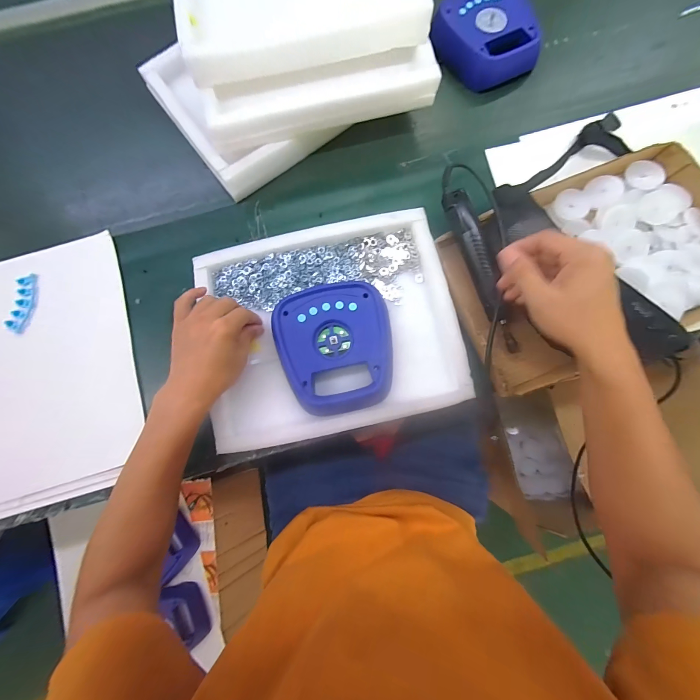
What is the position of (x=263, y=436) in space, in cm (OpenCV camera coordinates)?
(-11.9, 11.8, 40.5)

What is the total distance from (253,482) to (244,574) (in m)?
0.23

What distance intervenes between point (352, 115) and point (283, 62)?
0.415 feet

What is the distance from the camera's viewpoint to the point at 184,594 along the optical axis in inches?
30.08

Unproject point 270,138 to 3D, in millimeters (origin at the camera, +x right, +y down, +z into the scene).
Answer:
(-126, -336, 470)

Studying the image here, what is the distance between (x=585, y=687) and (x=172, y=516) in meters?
0.44

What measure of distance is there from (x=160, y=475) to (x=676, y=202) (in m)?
0.81

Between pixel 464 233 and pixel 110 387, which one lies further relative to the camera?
pixel 110 387

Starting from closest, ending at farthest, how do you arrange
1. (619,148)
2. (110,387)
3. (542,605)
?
(619,148) → (542,605) → (110,387)

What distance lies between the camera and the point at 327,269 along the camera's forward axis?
1.473 feet

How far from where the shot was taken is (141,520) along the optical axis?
0.34 metres

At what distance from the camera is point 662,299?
0.41 m

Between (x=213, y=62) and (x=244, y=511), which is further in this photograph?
(x=244, y=511)

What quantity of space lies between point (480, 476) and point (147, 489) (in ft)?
1.81

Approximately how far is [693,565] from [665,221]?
45.6cm

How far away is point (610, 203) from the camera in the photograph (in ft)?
1.49

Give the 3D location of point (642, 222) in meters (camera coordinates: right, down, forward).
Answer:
(0.445, -0.194, 0.450)

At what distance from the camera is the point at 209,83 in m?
0.43

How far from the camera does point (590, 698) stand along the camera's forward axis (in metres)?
0.22

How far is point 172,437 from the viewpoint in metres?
0.34

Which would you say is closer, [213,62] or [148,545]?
[148,545]

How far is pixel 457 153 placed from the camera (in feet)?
1.65

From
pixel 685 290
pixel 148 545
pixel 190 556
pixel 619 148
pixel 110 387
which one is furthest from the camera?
pixel 110 387
